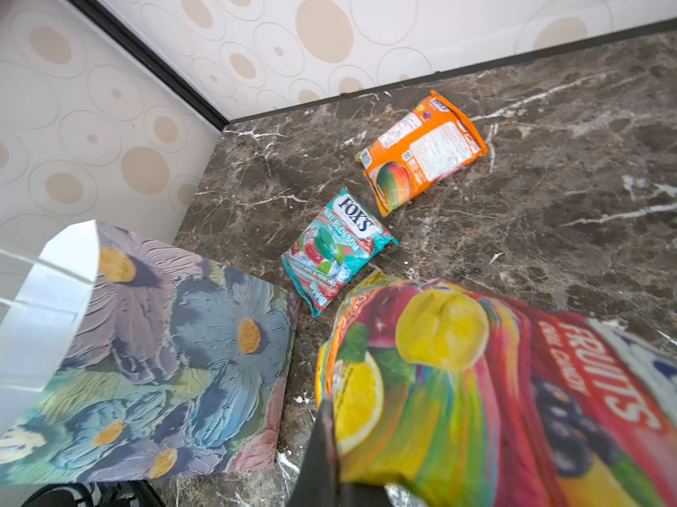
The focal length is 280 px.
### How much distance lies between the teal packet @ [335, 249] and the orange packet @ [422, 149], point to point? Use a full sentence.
distance from the teal packet @ [335, 249] to the orange packet @ [422, 149] is roughly 17.2cm

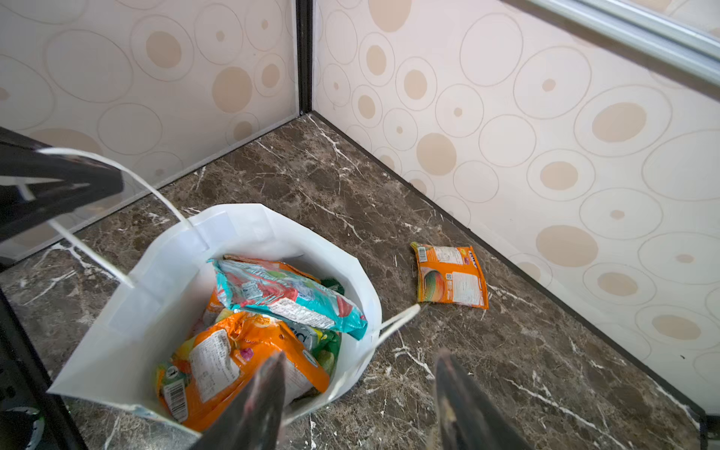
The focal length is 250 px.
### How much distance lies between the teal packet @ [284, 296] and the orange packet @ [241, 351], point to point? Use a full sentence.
distance from the teal packet @ [284, 296] to the orange packet @ [241, 351] is roughly 6.8cm

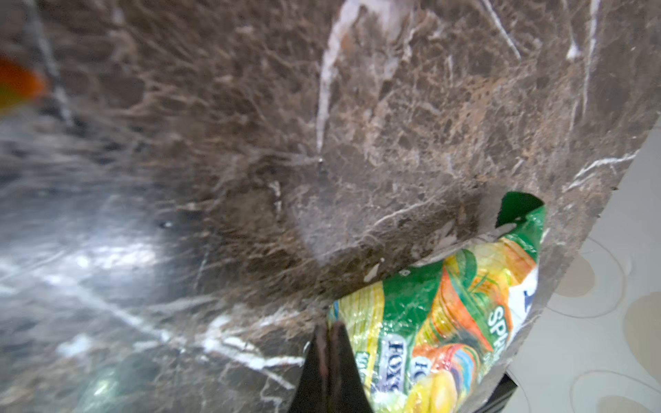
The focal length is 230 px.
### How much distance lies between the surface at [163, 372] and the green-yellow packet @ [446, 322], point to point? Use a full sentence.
distance from the surface at [163, 372] to the green-yellow packet @ [446, 322] is roughly 11.7cm

